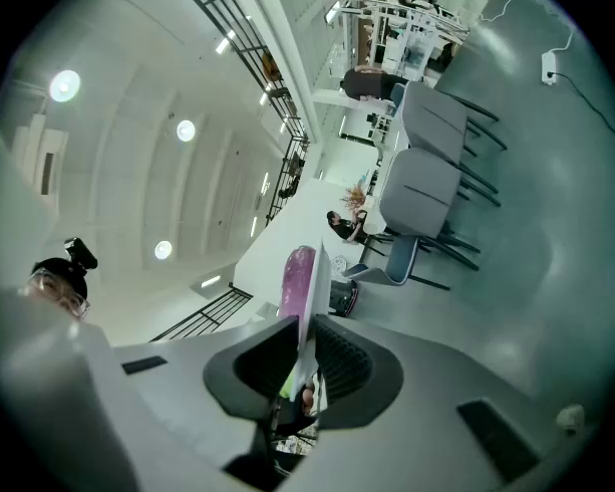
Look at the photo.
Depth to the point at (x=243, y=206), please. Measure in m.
7.25 m
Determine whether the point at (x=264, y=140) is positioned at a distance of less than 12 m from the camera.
yes
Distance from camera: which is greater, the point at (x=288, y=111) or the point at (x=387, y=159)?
the point at (x=288, y=111)
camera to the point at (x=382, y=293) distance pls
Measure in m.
2.22 m
